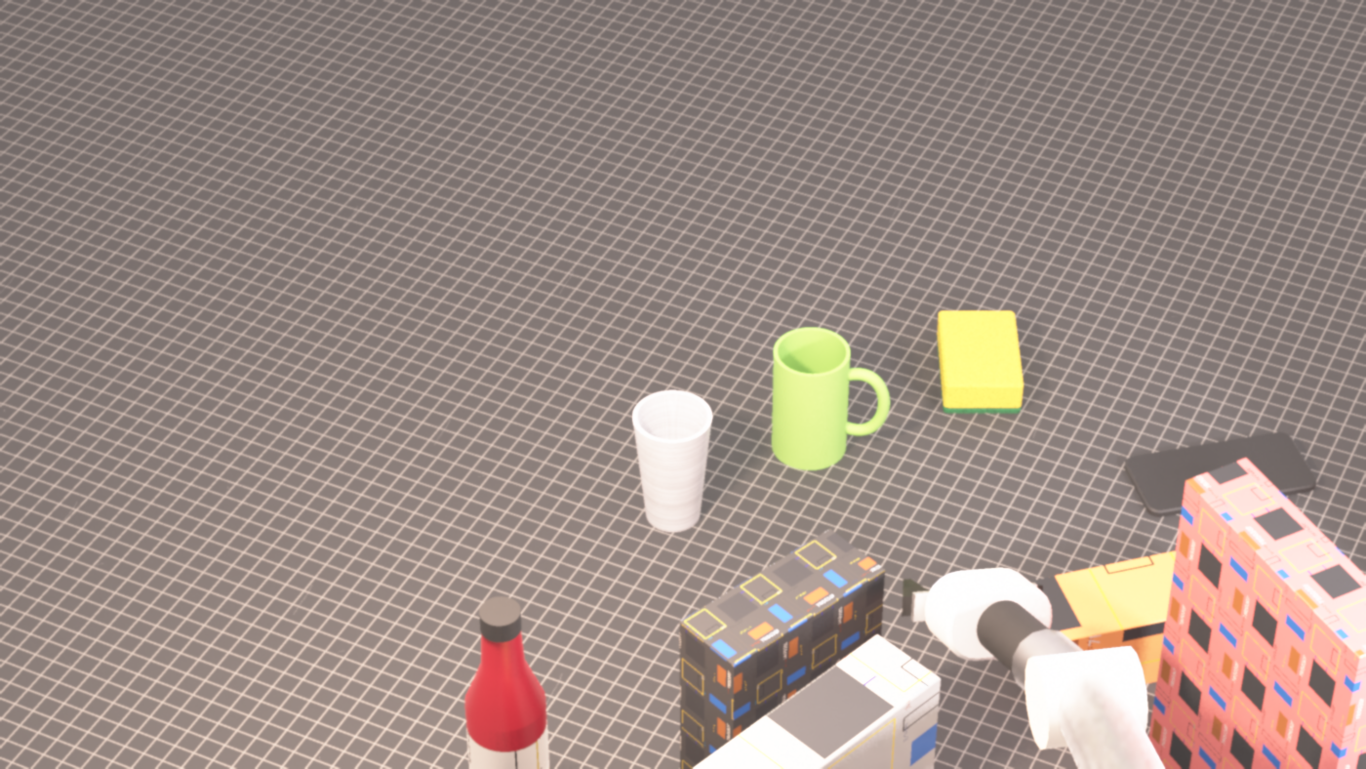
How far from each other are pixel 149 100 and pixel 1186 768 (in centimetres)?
132.6

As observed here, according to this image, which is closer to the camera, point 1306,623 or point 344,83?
point 1306,623

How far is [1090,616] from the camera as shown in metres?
2.321

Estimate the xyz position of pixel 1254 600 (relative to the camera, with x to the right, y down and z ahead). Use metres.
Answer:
(0.408, 0.154, 2.089)

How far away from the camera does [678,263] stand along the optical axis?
2.785 m

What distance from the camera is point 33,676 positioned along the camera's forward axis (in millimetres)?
2372

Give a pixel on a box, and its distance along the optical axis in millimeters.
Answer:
(773, 639), 2116 millimeters

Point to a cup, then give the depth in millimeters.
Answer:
[672,457], 2434 millimeters

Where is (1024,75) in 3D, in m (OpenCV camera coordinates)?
(0.352, -0.319, 3.023)

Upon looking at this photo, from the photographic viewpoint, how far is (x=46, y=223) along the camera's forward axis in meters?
2.835

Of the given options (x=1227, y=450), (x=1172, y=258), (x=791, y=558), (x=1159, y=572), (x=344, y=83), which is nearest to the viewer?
(x=791, y=558)

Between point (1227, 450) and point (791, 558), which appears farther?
point (1227, 450)

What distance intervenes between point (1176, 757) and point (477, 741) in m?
0.546

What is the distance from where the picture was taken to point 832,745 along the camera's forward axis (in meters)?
1.910

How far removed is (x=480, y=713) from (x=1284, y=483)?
0.791 m

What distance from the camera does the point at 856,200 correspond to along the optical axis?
9.382ft

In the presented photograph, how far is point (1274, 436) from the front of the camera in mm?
2579

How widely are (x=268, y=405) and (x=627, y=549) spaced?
37.6 cm

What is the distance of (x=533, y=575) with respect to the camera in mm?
2460
